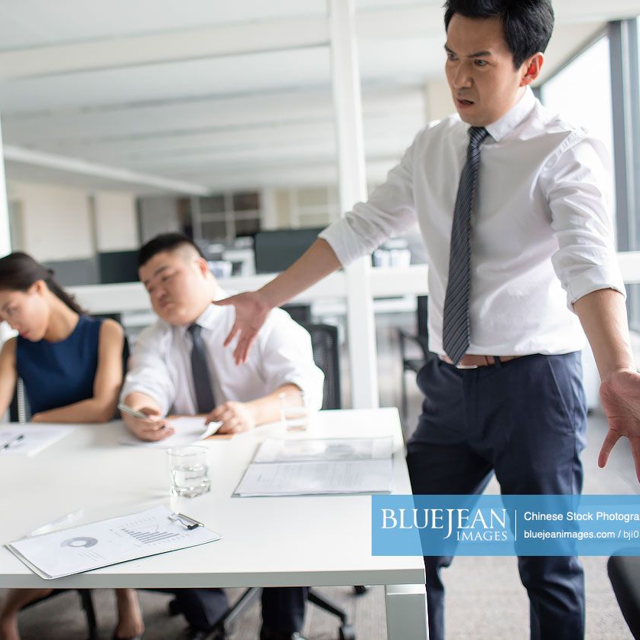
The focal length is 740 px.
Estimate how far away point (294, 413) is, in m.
2.033
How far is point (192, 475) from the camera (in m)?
1.578
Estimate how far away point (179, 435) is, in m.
2.051
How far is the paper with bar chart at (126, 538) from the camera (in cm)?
133.6
